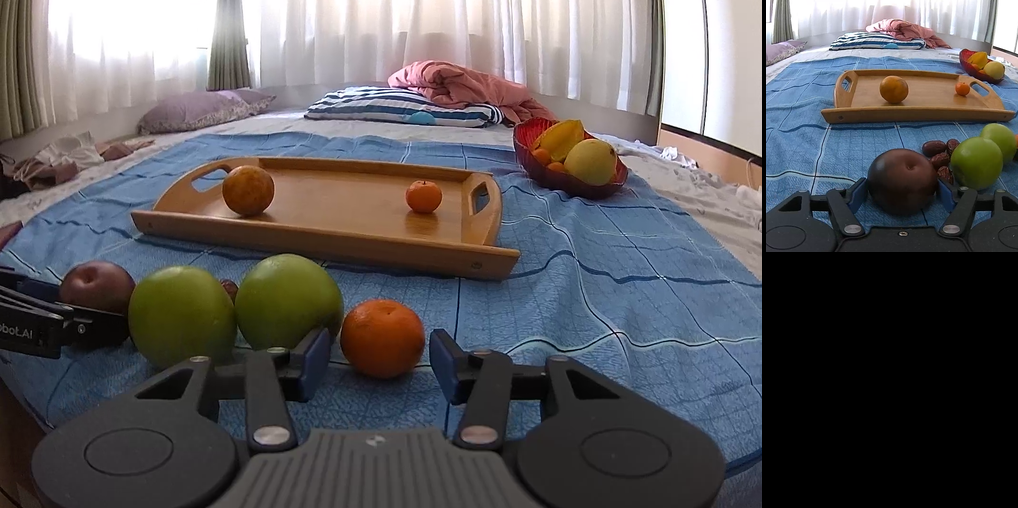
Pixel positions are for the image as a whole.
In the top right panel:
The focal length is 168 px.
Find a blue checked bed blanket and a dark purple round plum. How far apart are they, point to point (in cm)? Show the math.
Blue checked bed blanket: pixel (791, 142), depth: about 20.5 cm
Dark purple round plum: pixel (902, 180), depth: about 12.3 cm
Gap across the image: about 16.4 cm
Depth gap = 20.5 - 12.3 = 8.2 cm
Distance = sqrt(gap across the image^2 + depth gap^2) = sqrt(16.4^2 + 8.2^2) = 18.3 cm
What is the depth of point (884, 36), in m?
1.06
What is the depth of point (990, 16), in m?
1.38
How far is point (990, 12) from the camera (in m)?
1.35
